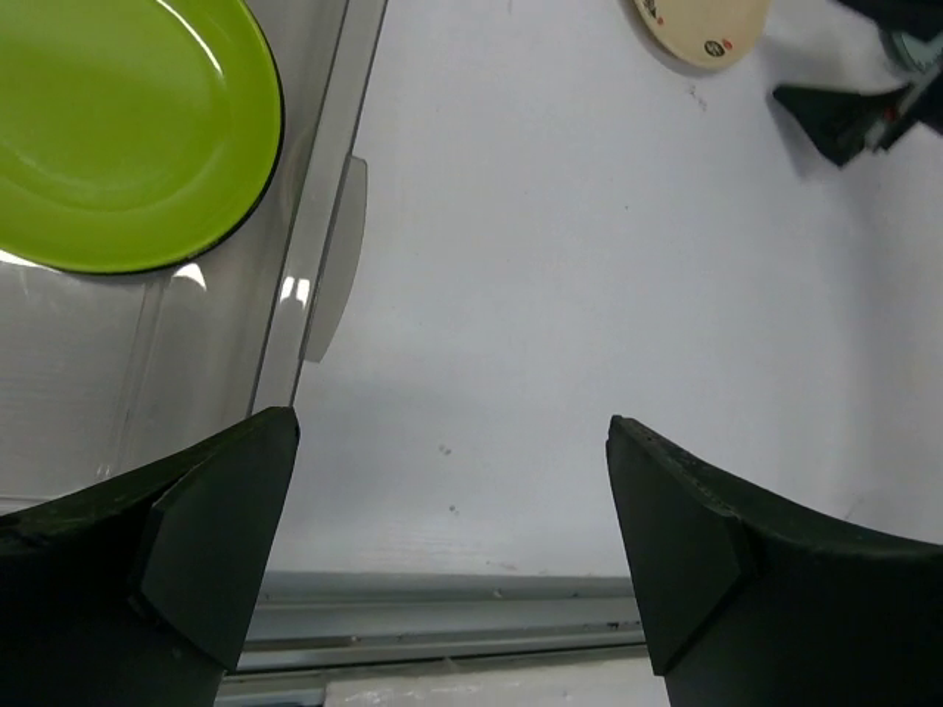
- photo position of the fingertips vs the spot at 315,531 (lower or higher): higher
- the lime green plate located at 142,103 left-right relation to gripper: left
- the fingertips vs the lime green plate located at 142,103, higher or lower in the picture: lower
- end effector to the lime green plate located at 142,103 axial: 18.5 cm
